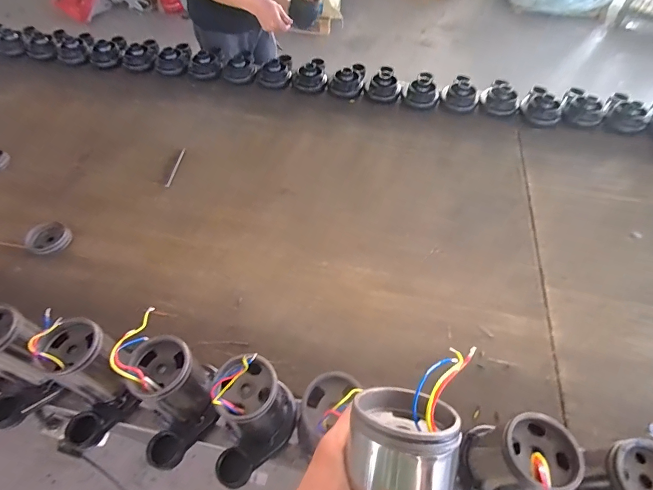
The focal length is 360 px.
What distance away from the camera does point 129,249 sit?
2.761 feet

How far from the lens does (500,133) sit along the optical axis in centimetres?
113.7

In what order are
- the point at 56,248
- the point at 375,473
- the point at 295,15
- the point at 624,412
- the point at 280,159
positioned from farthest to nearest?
1. the point at 295,15
2. the point at 280,159
3. the point at 56,248
4. the point at 624,412
5. the point at 375,473

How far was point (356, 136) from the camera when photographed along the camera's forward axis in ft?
3.772

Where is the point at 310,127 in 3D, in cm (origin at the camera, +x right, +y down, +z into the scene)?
(-5.0, -37.9, 116.7)

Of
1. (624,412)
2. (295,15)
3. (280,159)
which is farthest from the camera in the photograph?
(295,15)

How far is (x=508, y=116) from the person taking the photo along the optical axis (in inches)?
46.65

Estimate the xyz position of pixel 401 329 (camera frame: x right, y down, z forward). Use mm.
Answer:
(159, 180, 765)

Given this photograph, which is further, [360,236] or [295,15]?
[295,15]

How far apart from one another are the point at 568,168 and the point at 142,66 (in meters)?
1.471

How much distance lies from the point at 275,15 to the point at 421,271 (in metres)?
0.994

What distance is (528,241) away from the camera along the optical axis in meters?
0.875

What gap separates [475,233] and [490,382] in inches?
14.05

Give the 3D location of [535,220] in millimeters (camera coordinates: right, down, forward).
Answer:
(535, -62, 925)

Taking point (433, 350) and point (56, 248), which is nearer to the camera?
point (433, 350)

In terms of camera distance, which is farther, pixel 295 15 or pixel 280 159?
pixel 295 15

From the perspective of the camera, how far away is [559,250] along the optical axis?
0.881 metres

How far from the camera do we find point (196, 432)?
61.0cm

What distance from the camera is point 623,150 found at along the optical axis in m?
1.094

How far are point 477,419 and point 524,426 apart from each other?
7.12 inches

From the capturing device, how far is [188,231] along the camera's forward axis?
2.930 feet

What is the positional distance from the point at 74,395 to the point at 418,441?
686mm

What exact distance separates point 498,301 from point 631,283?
33.9cm
